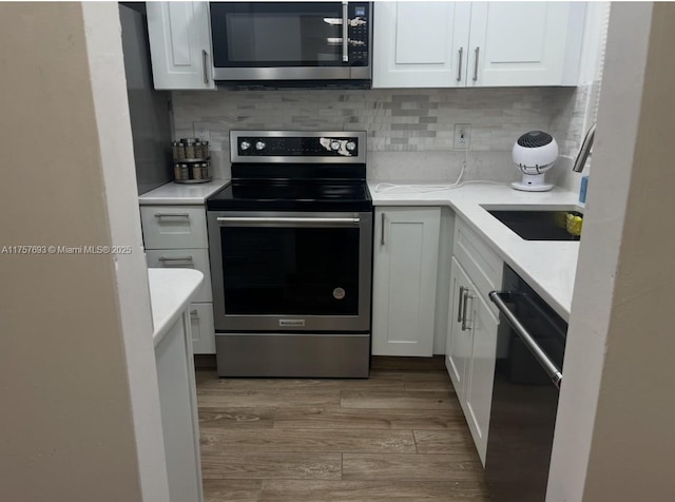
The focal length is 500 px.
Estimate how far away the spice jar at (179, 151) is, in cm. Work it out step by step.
Opposite edges: (177, 140), (179, 161)
Actual span ≈ 11.0 cm
Span in pixels = sqrt((179 - 177)^2 + (161 - 140)^2) = 21 px
Distance = focal length * actual span / span in pixels = 500 * 11.0 / 21 = 261.9 cm
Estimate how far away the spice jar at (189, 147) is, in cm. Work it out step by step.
Opposite edges: (188, 138), (188, 159)
Actual span ≈ 11.3 cm
Span in pixels = 159 - 138 = 21 px
Distance = focal length * actual span / span in pixels = 500 * 11.3 / 21 = 269.0 cm
